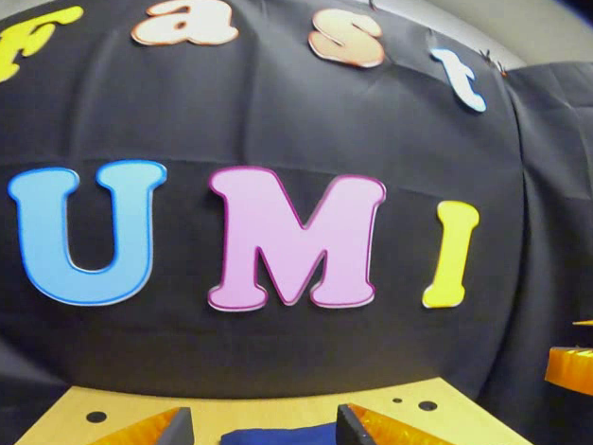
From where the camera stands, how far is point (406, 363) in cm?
67.3

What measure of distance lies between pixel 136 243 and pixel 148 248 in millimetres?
26

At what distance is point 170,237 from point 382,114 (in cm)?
51.1

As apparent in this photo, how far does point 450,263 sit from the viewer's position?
2.159ft

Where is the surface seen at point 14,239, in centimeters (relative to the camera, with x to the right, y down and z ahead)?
(-56.8, 0.3, 41.9)

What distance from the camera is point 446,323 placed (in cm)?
68.0

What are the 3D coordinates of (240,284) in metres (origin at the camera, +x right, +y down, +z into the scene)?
(-0.103, 0.130, 0.543)

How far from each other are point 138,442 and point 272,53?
2.198 ft

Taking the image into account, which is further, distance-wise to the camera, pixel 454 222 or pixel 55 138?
pixel 454 222

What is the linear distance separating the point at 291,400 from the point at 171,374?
0.317 metres

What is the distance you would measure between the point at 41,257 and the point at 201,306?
14.03 inches

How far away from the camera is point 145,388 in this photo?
541 millimetres

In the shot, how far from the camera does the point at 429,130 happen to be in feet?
2.057

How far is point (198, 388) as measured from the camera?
0.568 meters

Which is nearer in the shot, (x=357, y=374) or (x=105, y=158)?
(x=105, y=158)

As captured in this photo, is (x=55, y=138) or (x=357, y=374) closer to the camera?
(x=55, y=138)

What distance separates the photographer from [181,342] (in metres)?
0.537

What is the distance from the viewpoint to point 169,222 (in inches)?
19.95

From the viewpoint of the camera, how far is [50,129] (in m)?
0.435

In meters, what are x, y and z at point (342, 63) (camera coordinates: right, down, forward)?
(0.108, -0.393, 0.568)

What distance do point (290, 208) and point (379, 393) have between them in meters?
0.606
